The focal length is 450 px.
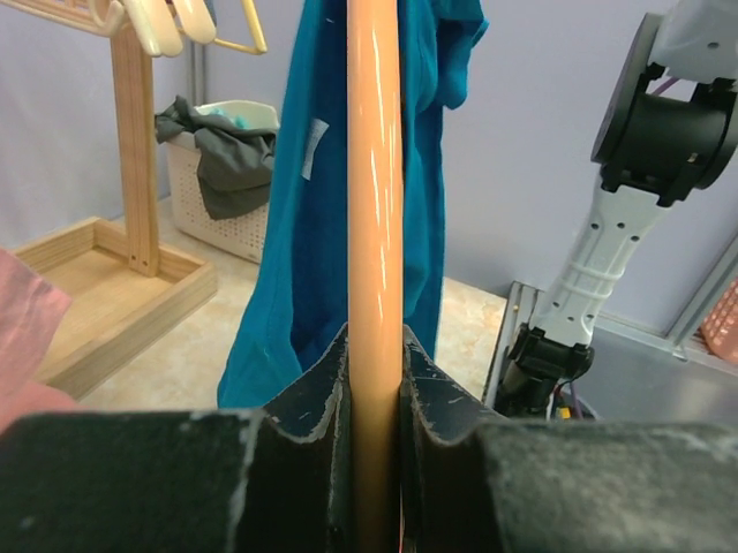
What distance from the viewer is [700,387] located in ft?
2.35

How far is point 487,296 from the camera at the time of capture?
831mm

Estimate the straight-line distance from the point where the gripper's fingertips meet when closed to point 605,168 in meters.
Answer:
0.32

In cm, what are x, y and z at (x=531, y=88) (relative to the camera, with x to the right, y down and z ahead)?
(25.4, -30.8, 72.7)

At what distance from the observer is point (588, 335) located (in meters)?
0.49

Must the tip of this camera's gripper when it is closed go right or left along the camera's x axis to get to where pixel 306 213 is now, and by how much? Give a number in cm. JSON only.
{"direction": "left", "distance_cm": 2.8}

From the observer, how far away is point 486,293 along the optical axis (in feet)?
2.76

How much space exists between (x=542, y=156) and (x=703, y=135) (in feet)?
1.43

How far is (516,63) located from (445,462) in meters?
0.79

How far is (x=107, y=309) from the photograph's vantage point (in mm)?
615

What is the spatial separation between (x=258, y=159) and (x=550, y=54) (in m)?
0.48

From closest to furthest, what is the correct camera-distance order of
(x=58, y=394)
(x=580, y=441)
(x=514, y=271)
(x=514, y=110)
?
1. (x=580, y=441)
2. (x=58, y=394)
3. (x=514, y=110)
4. (x=514, y=271)

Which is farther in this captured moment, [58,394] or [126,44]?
[126,44]

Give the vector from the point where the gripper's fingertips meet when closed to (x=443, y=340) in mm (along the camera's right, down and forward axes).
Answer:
(106, 79, 553)

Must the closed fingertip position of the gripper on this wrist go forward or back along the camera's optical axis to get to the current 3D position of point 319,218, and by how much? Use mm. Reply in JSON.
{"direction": "forward", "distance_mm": 26}

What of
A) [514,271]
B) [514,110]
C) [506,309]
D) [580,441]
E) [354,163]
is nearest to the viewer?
[580,441]

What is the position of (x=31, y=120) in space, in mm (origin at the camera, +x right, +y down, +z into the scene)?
(-517, -236, 670)

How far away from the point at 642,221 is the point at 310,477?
1.405ft

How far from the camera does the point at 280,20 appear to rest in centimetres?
82.6

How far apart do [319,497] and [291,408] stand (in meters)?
0.02

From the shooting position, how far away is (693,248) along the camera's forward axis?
0.74 meters

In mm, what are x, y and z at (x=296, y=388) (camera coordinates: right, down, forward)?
(-16, 23, 93)

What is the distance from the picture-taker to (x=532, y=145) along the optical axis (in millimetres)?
767

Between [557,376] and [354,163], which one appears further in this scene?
[557,376]

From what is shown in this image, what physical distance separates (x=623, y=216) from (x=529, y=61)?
42.4 centimetres

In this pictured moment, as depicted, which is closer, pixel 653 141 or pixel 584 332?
pixel 653 141

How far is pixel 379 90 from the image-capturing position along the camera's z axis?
3.81 inches
